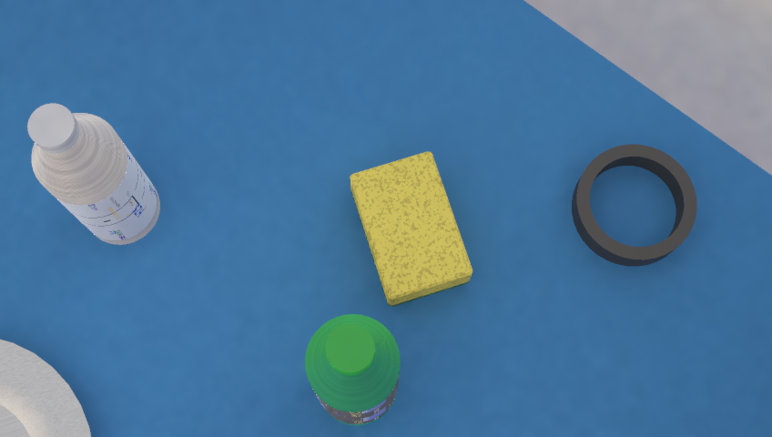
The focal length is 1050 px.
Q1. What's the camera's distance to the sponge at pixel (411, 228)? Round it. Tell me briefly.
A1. 83 cm.

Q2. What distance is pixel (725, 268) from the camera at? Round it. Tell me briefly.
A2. Around 86 cm.

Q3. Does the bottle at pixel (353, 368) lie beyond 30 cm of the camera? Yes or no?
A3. yes

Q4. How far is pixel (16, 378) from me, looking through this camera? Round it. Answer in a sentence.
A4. The depth is 82 cm.

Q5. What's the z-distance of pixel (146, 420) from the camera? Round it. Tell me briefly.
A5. 82 cm from the camera.

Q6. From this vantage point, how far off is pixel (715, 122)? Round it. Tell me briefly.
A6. Maybe 118 cm.

